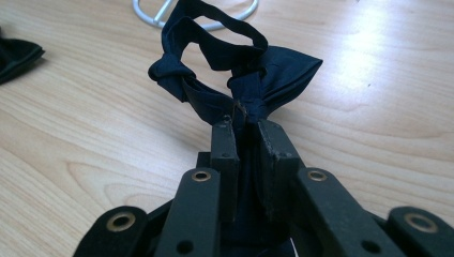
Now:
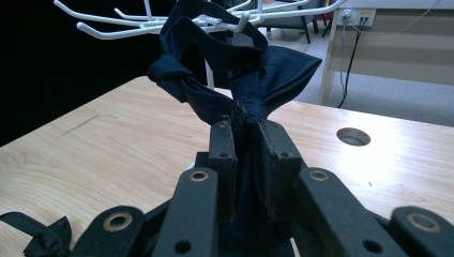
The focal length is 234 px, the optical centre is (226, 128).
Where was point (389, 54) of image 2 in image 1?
out of view
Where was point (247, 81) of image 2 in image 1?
moved
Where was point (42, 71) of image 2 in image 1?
out of view
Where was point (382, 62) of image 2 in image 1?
out of view
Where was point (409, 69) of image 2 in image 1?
out of view
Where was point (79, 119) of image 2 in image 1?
out of view
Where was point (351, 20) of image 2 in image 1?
out of view
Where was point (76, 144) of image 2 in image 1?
out of view
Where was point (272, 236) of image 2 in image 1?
on the gripper
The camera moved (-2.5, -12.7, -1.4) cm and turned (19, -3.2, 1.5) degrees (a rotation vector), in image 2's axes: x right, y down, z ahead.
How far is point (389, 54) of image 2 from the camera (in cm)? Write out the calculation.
Same point in image 1: out of view, so can't triangulate
Estimated depth ≈ 120.9 cm
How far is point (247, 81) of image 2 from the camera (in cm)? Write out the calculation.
Same point in image 1: it moved, so can't triangulate
Estimated depth ≈ 12.6 cm
